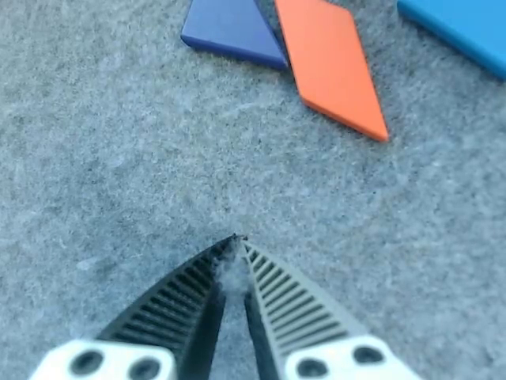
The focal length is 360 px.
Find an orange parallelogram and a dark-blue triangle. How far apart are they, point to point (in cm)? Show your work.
Orange parallelogram: pixel (327, 58), depth ≈ 12.8 cm
Dark-blue triangle: pixel (231, 28), depth ≈ 13.9 cm
Offset across the image ≈ 3.8 cm
Depth offset = 13.9 - 12.8 = 1.1 cm
Straight-line distance = √(offset across the image² + depth offset²) = √(3.8² + 1.1²) = 4.0 cm
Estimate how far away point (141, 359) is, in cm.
7.2
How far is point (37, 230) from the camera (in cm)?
17.0
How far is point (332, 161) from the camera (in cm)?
13.4
